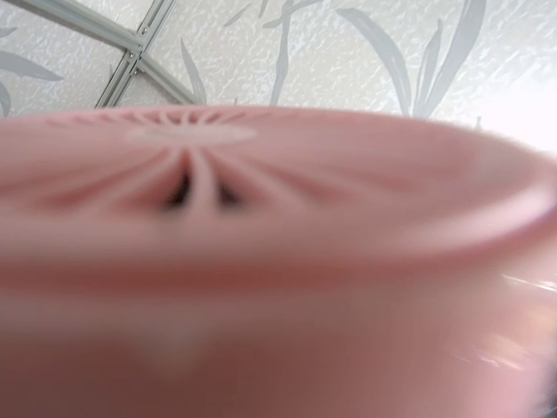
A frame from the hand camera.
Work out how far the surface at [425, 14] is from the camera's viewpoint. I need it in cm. ~66.6 cm.
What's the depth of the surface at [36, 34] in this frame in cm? ~47.0 cm.
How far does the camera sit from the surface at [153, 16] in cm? ~68.2 cm.
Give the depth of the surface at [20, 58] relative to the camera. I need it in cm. ~47.1 cm.
